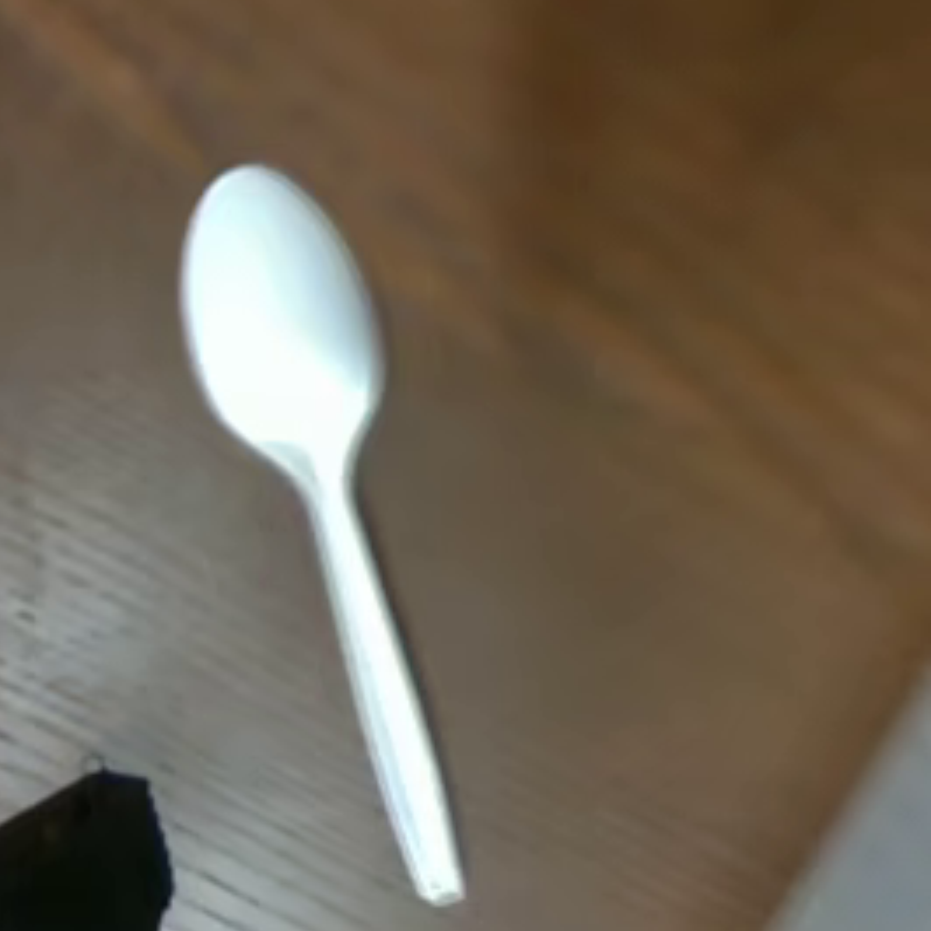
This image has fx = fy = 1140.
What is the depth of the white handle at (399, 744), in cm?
27.0
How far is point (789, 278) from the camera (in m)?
0.256
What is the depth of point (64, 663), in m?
0.242
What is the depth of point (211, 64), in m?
0.228
